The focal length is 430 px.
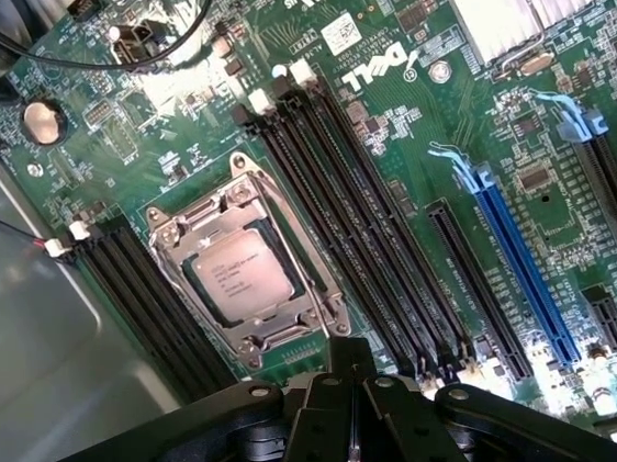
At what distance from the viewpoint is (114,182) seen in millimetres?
220

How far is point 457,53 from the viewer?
0.541 ft

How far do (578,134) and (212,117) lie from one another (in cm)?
14.8

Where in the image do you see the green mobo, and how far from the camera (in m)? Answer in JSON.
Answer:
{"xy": [426, 119], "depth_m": 0.175}

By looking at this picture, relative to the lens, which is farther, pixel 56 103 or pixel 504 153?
pixel 56 103

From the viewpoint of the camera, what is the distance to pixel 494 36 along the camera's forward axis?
152mm

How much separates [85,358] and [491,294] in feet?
0.672

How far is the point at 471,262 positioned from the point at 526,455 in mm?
104

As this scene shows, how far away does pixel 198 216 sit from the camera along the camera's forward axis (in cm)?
20.8

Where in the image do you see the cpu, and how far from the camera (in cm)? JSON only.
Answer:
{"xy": [240, 274], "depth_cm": 21.0}

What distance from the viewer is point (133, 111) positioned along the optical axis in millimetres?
205

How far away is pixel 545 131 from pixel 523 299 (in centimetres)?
7.3

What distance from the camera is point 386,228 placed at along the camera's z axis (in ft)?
0.631

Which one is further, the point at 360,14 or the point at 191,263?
the point at 191,263

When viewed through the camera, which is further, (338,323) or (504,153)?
(338,323)

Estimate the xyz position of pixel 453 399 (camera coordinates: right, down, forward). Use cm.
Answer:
(3.4, 4.0, 10.0)

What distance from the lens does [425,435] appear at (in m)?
0.085

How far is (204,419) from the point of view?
0.302 ft

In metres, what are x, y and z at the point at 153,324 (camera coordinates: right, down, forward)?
(-0.086, 0.052, 0.240)
